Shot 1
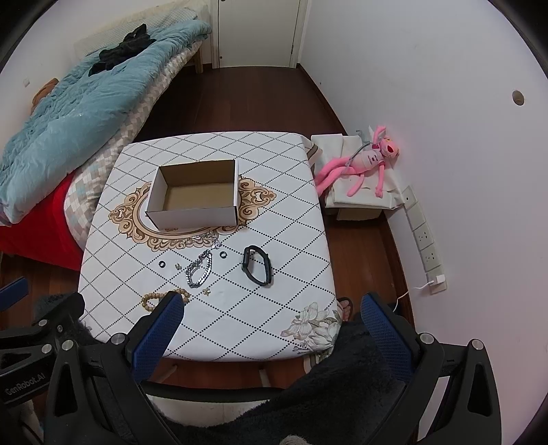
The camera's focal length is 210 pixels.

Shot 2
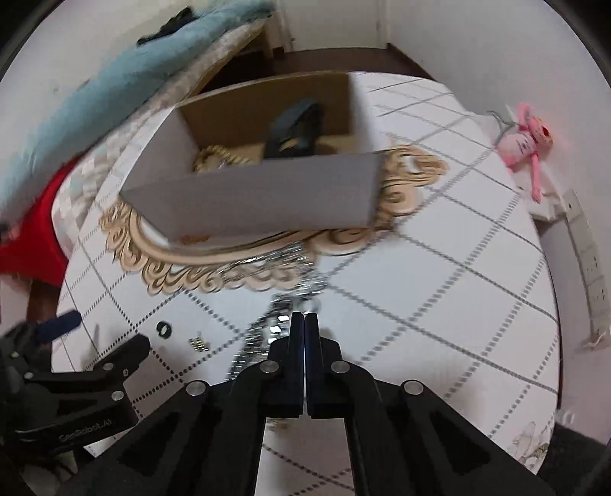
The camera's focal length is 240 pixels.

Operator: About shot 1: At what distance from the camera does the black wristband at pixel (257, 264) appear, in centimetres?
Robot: 40.0
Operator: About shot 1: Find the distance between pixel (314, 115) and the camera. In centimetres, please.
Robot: 140.5
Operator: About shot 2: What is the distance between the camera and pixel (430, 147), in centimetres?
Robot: 18.9
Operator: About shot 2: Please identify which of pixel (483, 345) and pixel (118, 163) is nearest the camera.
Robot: pixel (483, 345)
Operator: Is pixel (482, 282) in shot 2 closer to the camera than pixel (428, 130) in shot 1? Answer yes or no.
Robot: yes
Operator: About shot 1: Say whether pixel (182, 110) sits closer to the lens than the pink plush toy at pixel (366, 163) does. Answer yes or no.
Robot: no
